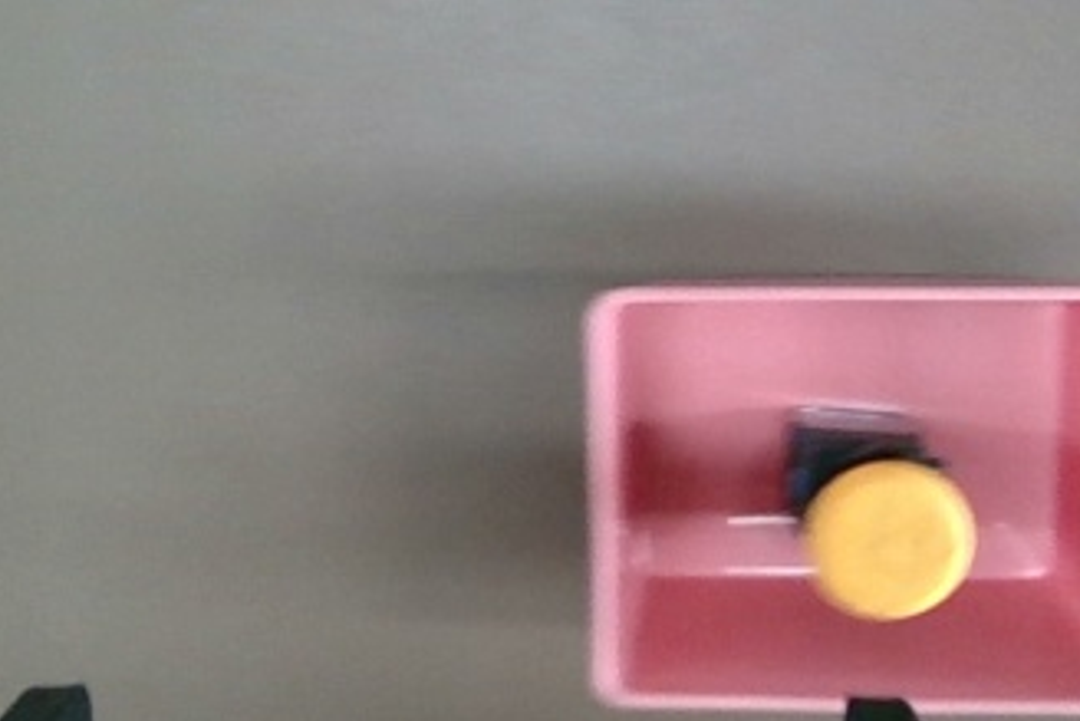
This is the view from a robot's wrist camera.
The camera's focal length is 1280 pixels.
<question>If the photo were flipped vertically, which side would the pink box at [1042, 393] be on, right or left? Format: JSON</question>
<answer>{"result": "right"}</answer>
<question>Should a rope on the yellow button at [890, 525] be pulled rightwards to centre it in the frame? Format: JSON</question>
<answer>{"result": "no"}</answer>
